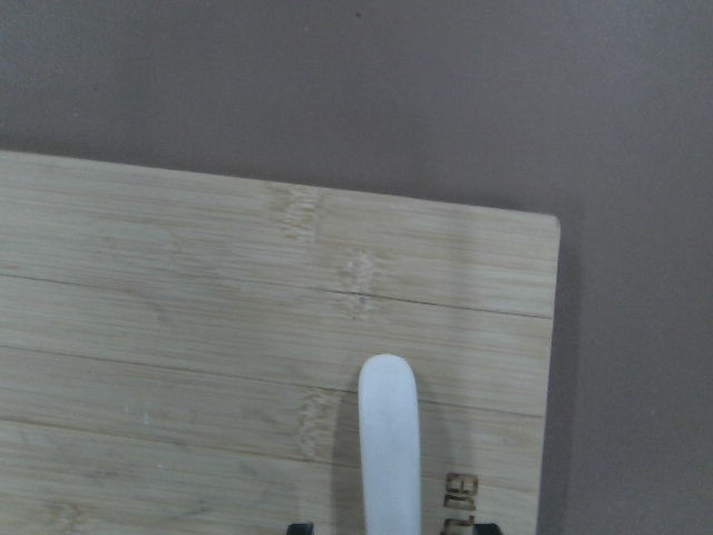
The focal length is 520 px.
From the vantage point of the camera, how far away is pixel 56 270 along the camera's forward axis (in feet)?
0.55

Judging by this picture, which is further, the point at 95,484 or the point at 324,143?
the point at 324,143

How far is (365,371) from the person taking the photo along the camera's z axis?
154mm

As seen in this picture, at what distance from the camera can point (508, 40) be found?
0.19m

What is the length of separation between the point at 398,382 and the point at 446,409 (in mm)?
22

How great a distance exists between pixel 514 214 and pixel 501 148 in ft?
0.10

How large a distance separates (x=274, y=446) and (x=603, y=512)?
0.11 meters

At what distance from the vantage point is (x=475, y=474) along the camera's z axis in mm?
160

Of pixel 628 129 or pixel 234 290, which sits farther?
pixel 628 129

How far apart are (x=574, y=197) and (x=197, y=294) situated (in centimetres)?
13.4

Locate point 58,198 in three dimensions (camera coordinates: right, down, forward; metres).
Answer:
(-0.098, -0.024, 0.171)

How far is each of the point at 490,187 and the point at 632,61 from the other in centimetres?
7.1

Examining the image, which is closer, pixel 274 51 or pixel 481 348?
pixel 481 348

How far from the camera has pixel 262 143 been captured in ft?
0.62

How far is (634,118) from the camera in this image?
0.19 m

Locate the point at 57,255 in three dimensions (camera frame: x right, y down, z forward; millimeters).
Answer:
(-97, -5, 168)

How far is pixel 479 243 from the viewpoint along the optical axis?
0.17 metres

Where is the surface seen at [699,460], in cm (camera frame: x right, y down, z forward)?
(11.6, 6.5, 17.5)

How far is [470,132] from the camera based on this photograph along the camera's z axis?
188 millimetres

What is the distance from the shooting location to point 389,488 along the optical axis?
14.2 centimetres

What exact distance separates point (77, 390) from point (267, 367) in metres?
0.06
